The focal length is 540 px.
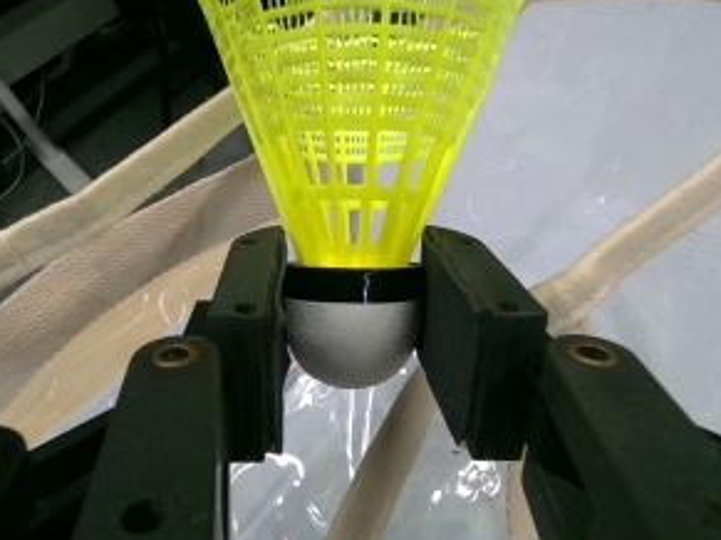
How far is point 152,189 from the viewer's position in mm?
122

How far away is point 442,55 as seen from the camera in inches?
3.44

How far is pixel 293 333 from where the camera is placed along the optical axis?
0.101 meters

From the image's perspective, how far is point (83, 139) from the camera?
4.685ft

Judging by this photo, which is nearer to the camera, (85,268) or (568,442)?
(568,442)

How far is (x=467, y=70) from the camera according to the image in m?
0.090

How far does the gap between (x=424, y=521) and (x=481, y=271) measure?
0.198m

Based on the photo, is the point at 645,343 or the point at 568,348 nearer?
the point at 568,348

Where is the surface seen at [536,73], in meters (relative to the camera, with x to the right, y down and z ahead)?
(0.137, -0.155, 0.434)

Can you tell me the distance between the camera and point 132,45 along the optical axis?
5.548 feet

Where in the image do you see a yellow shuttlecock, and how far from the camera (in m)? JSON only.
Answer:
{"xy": [355, 135], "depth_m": 0.091}

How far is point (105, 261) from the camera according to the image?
168 mm

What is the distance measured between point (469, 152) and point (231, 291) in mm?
336

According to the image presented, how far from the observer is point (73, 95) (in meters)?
1.563

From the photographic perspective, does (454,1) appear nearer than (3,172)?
Yes

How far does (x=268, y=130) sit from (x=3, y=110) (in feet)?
5.446

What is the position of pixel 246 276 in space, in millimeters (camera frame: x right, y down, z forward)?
(-19, 1, 88)

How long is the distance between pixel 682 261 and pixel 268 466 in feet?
0.845
